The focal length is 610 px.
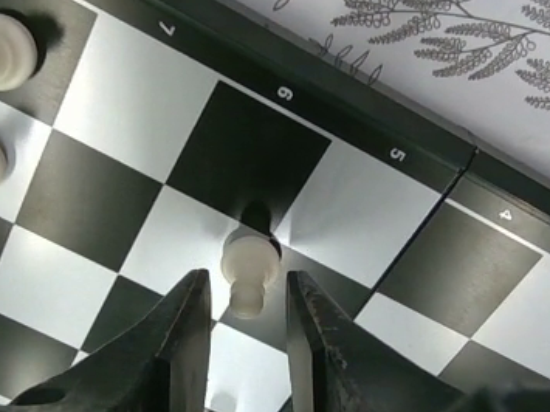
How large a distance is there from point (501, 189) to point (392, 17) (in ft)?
0.167

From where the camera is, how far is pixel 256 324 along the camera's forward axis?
17.5 cm

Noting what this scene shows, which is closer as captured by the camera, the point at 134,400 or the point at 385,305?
the point at 134,400

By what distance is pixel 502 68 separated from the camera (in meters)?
0.158

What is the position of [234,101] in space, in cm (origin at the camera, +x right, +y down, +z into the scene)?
(-1.0, -2.5, 14.7)

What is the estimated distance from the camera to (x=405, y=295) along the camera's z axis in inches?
6.67

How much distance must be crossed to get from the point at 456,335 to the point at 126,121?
0.356ft

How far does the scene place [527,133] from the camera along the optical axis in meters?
0.165

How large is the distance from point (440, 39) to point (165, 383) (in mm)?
114

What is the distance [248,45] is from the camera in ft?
0.465

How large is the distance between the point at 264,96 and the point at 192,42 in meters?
0.021

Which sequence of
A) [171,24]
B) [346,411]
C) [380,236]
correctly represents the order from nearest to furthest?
1. [346,411]
2. [171,24]
3. [380,236]

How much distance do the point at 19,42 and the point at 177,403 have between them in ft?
0.301

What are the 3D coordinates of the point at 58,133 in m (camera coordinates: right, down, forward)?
(-0.055, -0.018, 0.152)

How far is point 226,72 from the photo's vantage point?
144 millimetres

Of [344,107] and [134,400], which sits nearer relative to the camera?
[134,400]

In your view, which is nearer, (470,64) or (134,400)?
(134,400)

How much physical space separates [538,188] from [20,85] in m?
0.132

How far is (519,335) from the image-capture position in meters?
0.174

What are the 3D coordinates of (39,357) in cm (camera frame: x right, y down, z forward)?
(-7.3, 4.7, 18.4)

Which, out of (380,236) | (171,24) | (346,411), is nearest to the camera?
(346,411)

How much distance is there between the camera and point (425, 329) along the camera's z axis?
0.174 meters

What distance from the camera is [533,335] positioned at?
0.569 ft
